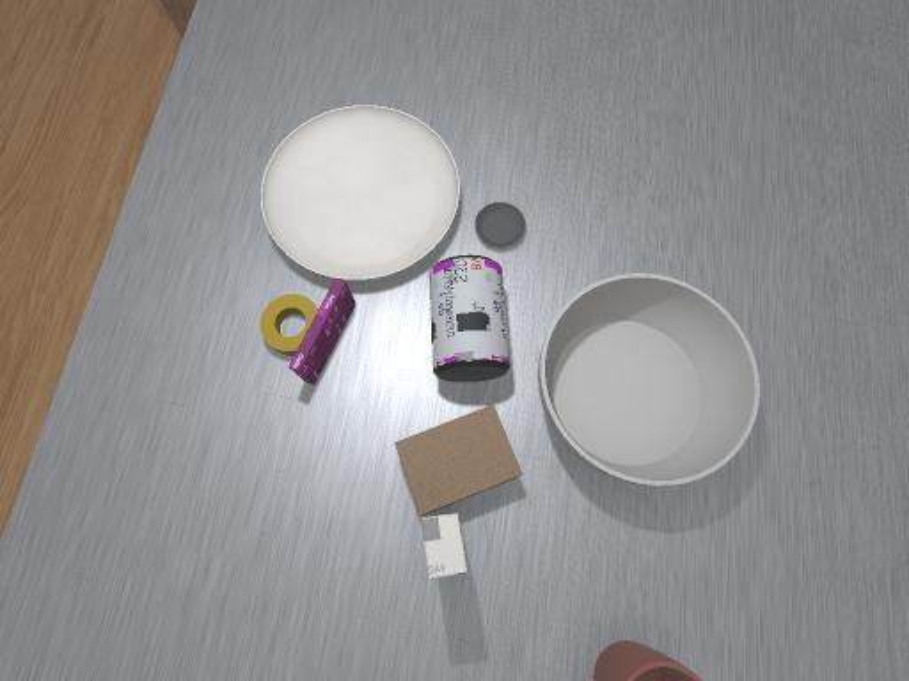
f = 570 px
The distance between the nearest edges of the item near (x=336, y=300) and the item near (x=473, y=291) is 7.9cm.
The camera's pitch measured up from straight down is 17°.
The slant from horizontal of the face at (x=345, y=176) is 0°.
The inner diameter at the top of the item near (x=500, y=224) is 5.2cm.
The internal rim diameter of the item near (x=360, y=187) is 21.2cm.
